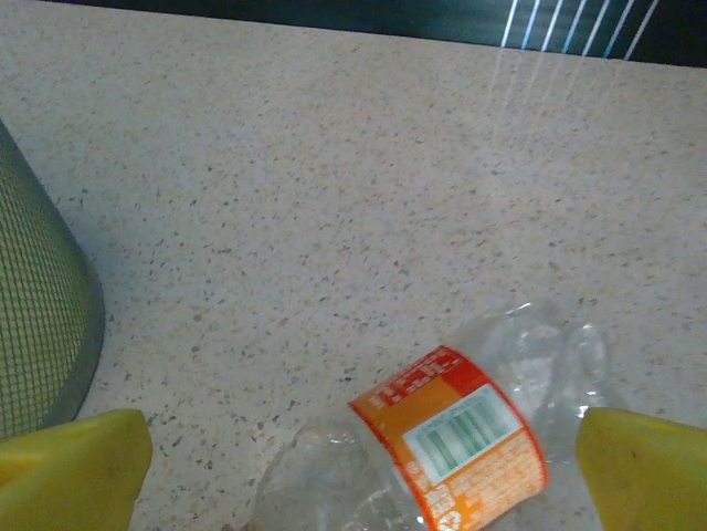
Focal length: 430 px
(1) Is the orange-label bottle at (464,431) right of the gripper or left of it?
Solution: It's right for the orange-label bottle at (464,431).
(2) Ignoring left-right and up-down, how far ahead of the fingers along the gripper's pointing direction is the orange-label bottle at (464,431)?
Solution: Estimated 26 millimeters.
